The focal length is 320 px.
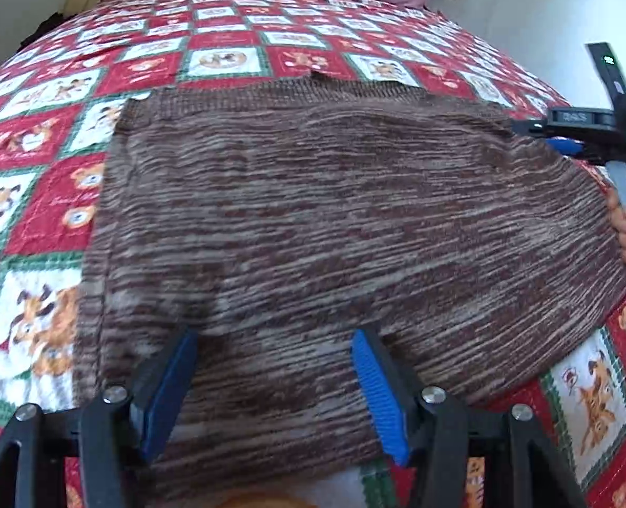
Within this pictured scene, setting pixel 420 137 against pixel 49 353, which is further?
pixel 420 137

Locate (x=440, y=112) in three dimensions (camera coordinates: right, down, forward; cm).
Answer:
(11.8, -12.5, 25.3)

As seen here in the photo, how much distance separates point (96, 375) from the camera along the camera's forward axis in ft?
0.300

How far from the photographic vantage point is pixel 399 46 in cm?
45.6

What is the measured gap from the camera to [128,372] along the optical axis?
9.6 cm

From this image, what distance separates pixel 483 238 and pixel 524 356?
0.221 feet

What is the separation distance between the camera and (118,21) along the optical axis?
1.583 ft

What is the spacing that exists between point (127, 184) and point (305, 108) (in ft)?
0.428

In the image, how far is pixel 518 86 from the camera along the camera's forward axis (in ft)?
1.626

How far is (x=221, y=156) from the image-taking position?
168mm

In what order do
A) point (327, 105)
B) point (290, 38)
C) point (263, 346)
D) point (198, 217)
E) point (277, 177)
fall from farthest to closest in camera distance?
point (290, 38)
point (327, 105)
point (277, 177)
point (198, 217)
point (263, 346)

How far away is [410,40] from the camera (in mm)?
510

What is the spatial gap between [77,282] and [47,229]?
0.051m

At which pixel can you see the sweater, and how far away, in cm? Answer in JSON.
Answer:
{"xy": [308, 229], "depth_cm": 14.7}

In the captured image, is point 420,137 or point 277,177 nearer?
point 277,177

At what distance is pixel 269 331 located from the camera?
121mm

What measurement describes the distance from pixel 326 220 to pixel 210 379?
0.289 ft

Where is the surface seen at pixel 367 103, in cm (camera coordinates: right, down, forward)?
(4.2, -10.8, 21.3)
